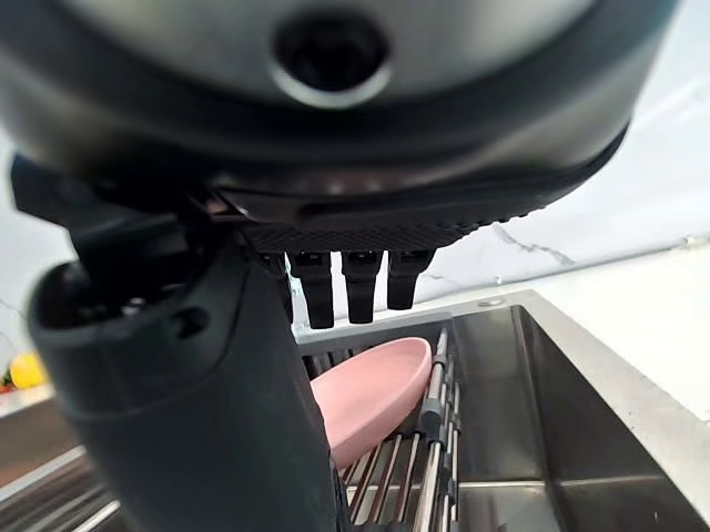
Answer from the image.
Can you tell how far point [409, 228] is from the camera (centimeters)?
7.7 centimeters
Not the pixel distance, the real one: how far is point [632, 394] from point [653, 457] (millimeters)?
30 millimeters
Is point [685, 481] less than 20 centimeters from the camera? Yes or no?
yes
